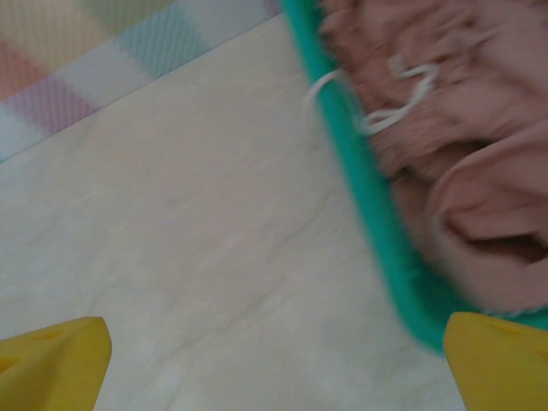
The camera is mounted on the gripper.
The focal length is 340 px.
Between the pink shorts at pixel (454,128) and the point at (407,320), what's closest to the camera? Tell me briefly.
Going with the point at (407,320).

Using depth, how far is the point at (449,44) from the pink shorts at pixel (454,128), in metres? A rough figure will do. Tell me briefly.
It comes to 0.08 m.

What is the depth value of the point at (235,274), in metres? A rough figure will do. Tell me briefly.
Depth: 0.34 m.

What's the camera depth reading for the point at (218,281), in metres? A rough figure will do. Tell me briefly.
The depth is 0.34 m.

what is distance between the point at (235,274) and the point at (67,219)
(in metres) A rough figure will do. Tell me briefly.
About 0.25 m.

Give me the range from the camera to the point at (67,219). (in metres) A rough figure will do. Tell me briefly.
It's roughly 0.43 m from the lens.

